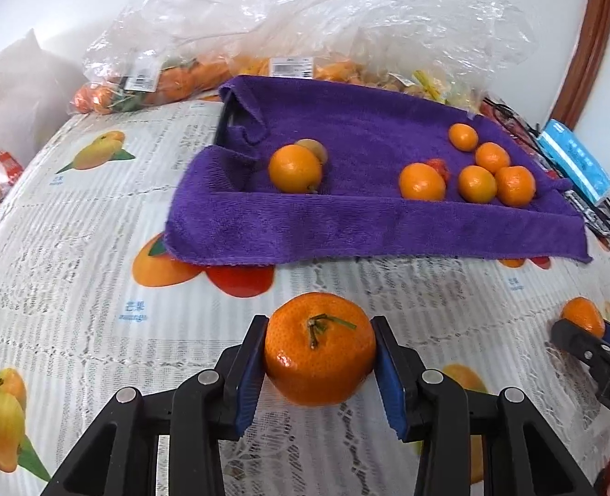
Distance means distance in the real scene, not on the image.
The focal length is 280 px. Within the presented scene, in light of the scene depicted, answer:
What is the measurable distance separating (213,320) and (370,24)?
1.139ft

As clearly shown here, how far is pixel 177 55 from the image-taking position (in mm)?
223

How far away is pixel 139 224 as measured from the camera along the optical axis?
158mm

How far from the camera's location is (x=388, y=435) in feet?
0.33

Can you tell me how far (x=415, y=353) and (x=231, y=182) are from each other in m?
0.13

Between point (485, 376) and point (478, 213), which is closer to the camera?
point (485, 376)

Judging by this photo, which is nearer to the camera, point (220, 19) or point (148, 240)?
point (148, 240)

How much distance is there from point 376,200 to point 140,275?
131 mm

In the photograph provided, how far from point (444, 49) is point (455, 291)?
0.28 meters

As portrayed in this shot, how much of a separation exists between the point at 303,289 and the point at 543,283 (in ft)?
0.65

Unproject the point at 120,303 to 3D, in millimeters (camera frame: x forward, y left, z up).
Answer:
(123, 96, -28)

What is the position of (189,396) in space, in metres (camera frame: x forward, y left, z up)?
(0.065, 0.032, -0.040)

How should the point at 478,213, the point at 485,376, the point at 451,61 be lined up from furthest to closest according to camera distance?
the point at 451,61
the point at 478,213
the point at 485,376

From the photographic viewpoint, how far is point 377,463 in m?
0.09

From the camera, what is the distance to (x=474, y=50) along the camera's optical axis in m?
0.20

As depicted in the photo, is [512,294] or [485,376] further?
[512,294]

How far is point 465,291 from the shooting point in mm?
156

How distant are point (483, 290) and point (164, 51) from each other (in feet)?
1.17

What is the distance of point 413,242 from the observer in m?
0.15

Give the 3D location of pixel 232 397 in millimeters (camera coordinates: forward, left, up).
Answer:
(68, 20, -40)

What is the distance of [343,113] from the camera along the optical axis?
0.28 meters

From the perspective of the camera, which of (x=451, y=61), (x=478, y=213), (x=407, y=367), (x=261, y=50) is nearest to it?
(x=407, y=367)

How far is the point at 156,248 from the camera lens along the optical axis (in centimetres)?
14.8
